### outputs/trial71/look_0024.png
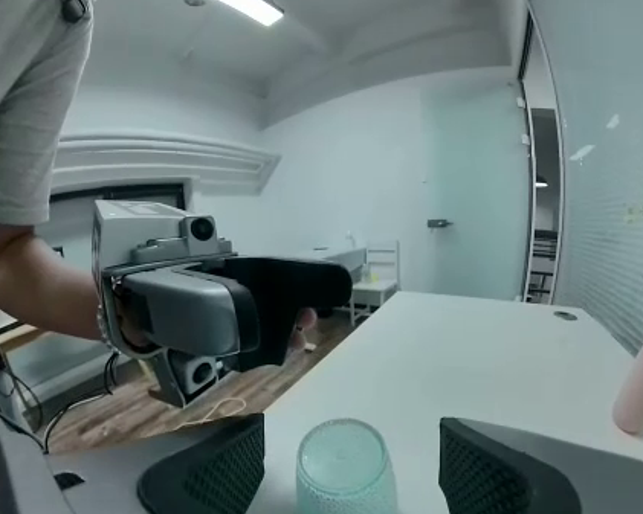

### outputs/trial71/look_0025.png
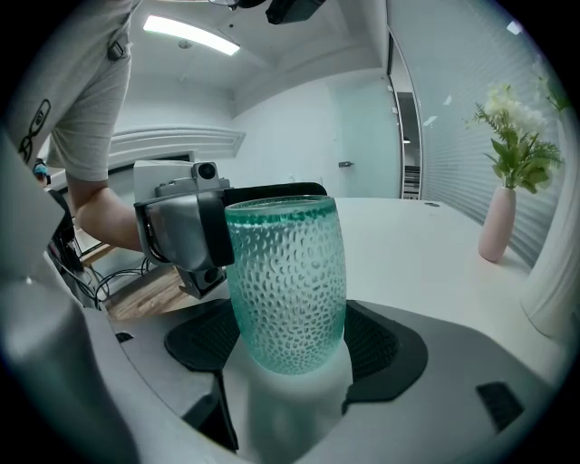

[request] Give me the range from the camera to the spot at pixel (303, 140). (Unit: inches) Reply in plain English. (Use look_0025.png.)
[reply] 76.4 inches.
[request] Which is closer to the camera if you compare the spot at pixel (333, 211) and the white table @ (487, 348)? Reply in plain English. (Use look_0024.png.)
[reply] The white table @ (487, 348).
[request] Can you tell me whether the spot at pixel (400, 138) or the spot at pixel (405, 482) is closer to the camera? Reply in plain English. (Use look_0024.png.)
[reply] The spot at pixel (405, 482) sits closer.
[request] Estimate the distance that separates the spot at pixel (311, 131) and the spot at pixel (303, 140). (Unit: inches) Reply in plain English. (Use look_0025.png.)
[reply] Just about 7.6 inches.
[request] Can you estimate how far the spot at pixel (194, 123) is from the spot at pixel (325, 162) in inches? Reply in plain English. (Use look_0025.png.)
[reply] About 98.6 inches, straight-line.
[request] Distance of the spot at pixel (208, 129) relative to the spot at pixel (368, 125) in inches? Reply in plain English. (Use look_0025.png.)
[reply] The distance is about 97.8 inches.
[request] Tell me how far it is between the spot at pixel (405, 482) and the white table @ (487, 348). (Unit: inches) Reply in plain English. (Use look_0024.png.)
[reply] Just about 12.0 inches.
